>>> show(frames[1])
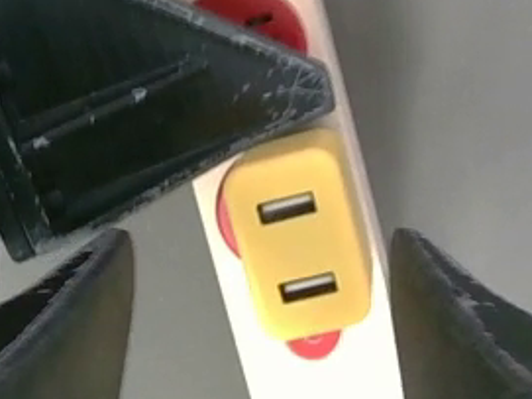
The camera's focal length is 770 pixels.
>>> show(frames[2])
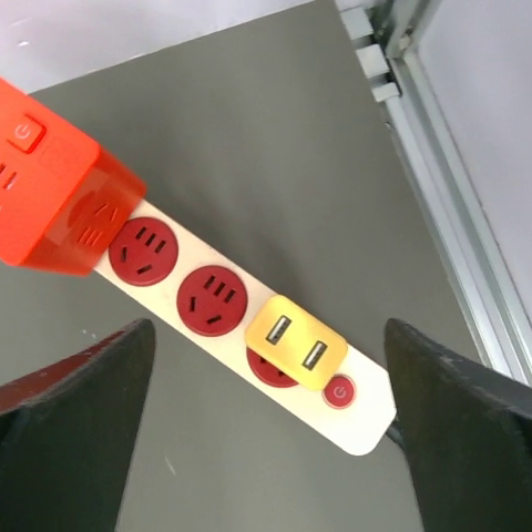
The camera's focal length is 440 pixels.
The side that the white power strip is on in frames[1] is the right.
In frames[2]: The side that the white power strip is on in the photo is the right.
